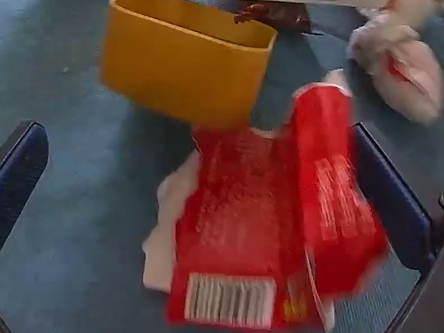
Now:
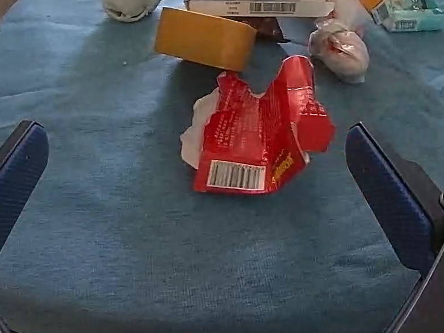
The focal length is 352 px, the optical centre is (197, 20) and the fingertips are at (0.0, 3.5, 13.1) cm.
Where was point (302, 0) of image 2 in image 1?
out of view
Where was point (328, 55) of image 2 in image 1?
[384, 79]
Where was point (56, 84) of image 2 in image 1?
out of view
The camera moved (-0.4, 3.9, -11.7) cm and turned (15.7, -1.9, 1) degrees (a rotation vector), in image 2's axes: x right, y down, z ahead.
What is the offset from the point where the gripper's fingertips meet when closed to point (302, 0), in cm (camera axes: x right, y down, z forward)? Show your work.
Same point in image 1: out of view, so can't triangulate
Estimated depth: about 26.7 cm
Right of the camera: about 8.2 cm
Down from the camera: about -1.6 cm
Offset = (right, down, depth) - fingertips = (8.2, -1.6, 26.7) - (0.0, 3.5, 13.1) = (8.2, -5.1, 13.6) cm
Would closing now pinch that exact spot? no
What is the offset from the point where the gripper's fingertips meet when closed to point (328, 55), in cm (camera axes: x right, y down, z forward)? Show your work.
Same point in image 1: (384, 79)
Lens distortion: large, but it has little effect on this depth
With the camera's turn undone = (384, 79) rotated by (-15.7, 1.9, -1) degrees = (419, 184)
Parallax in y = 184 - 55 = 129 px
Pixels from centre = 184 - 20 = 164 px
Depth = (focal length * move down - pixels from centre * move ahead) / parallax = (352 * 3.9 - 164 * (-11.7)) / 129 = (1372.8 - (-1918.8)) / 129 = 3291.6 / 129 = 25.5 cm
Right of the camera: about 10.0 cm
Down from the camera: about 2.7 cm
Offset = (right, down, depth) - fingertips = (10.0, 2.7, 25.5) - (0.0, 3.5, 13.1) = (10.0, -0.8, 12.4) cm
Would closing now pinch that exact spot? no
